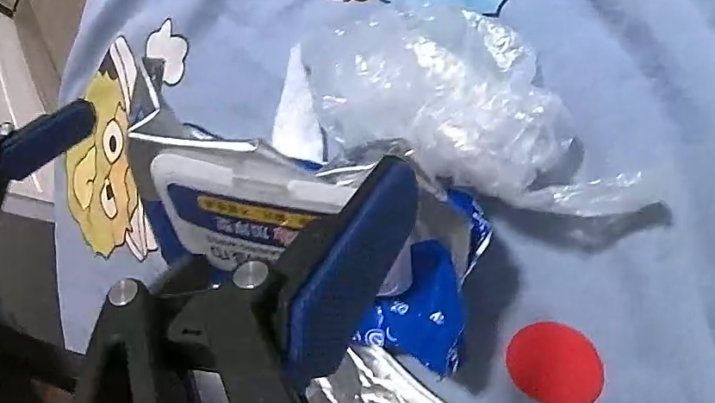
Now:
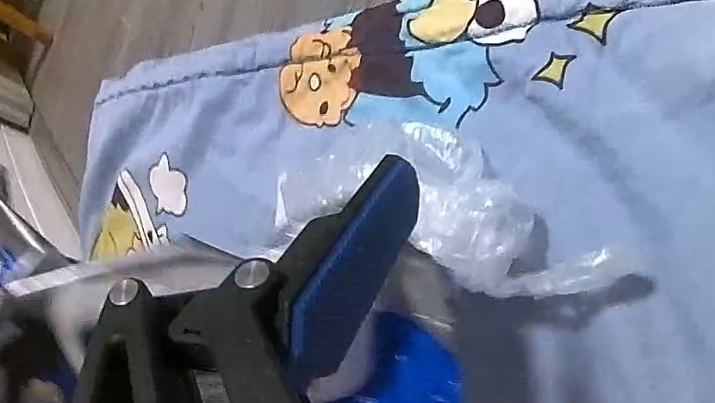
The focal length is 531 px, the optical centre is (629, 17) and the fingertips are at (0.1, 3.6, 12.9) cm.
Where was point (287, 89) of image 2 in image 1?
out of view
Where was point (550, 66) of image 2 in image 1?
out of view
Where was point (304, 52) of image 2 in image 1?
out of view
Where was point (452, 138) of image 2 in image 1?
[502, 35]
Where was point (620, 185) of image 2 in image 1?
[660, 80]
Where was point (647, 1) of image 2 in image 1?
out of view
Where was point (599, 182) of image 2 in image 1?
[640, 76]
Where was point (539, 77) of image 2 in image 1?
out of view
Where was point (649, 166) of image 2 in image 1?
[691, 63]
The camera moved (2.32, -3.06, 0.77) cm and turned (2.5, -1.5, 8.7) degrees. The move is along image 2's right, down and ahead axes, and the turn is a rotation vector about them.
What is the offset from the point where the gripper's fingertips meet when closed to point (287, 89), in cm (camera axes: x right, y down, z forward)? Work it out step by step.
Match in image 1: out of view, so can't triangulate
Depth ≈ 22.6 cm
Right of the camera ≈ -17.3 cm
Down from the camera ≈ 3.6 cm
Offset = (right, down, depth) - fingertips = (-17.3, 3.6, 22.6) - (0.1, 3.6, 12.9) = (-17.4, 0.0, 9.7) cm
Is that point where the fingertips would close? no
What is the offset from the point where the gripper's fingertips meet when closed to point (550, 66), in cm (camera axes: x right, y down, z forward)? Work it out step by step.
Match in image 1: out of view, so can't triangulate
Depth ≈ 20.0 cm
Right of the camera = (x - centre x) * depth / focal length = (550 - 629) * 20.0 / 531 = -3.0 cm
Down from the camera = (y - centre y) * depth / focal length = (66 - 17) * 20.0 / 531 = 1.8 cm
Offset = (right, down, depth) - fingertips = (-3.0, 1.8, 20.0) - (0.1, 3.6, 12.9) = (-3.1, -1.8, 7.1) cm
Is that point where the fingertips would close? no
